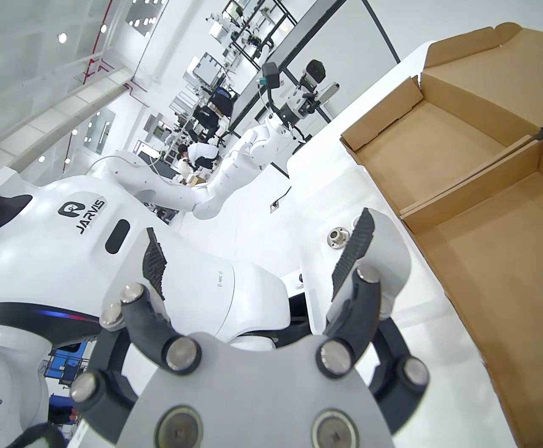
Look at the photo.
Looking through the camera, the surface at column 426, row 115 is about 45.8 centimeters away.
Looking through the camera, the surface at column 234, row 249 is about 238.4 centimeters away.
Looking through the camera, the surface at column 349, row 75 is about 84.8 centimeters away.
Looking through the camera, the surface at column 220, row 176 is about 64.4 centimeters away.
Looking through the camera, the surface at column 272, row 20 is about 312.6 centimeters away.
Looking through the camera, the surface at column 228, row 66 is about 410.4 centimeters away.
